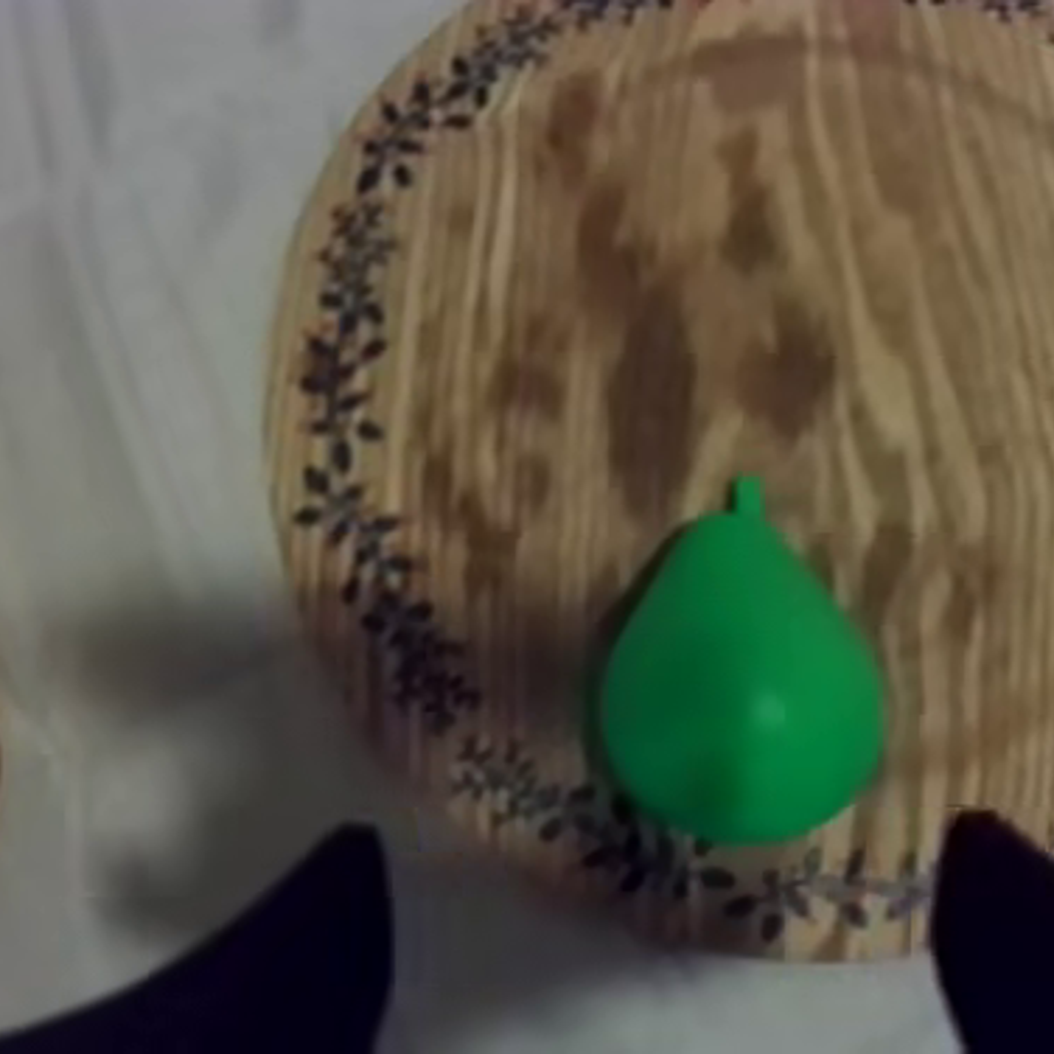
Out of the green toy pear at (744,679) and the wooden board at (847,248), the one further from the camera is the wooden board.
